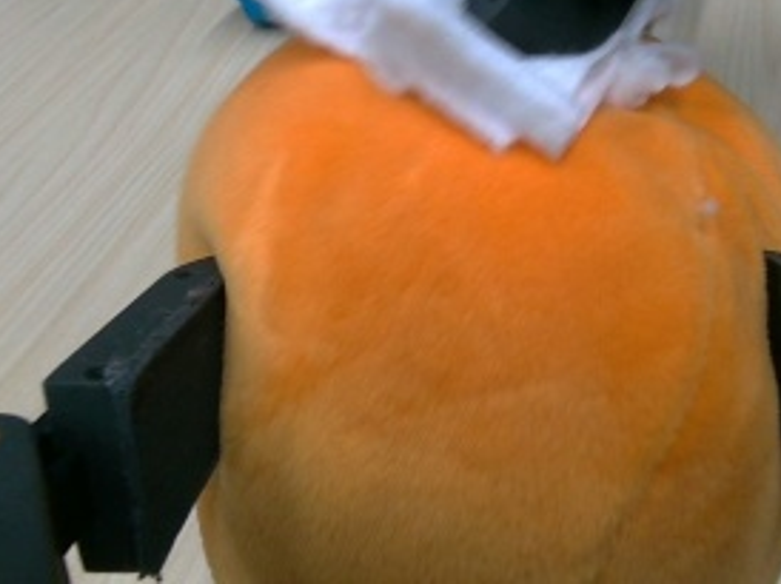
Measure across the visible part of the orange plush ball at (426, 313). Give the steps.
True span ≈ 6.7 cm
Edge pixels: (232, 313), (762, 313)
Span in the image = 762 − 232 = 530 px
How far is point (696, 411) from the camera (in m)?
0.068
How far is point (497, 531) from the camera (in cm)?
6.2
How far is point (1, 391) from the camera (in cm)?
20.2
